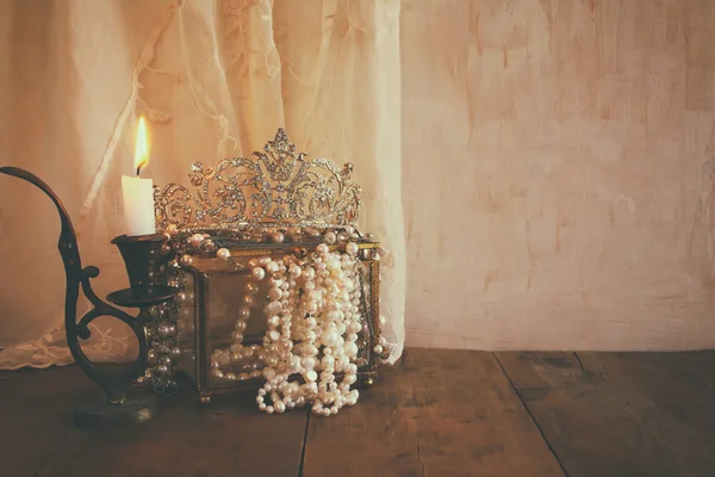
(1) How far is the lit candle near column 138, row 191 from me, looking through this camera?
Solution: Approximately 51.1 centimeters.
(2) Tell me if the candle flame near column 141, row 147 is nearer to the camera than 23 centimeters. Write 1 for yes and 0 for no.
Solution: 0
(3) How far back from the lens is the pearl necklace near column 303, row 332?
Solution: About 56.2 centimeters from the camera.
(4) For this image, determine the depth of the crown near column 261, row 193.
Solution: Roughly 61.5 centimeters.
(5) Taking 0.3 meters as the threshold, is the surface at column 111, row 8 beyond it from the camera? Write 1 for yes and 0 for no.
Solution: 1
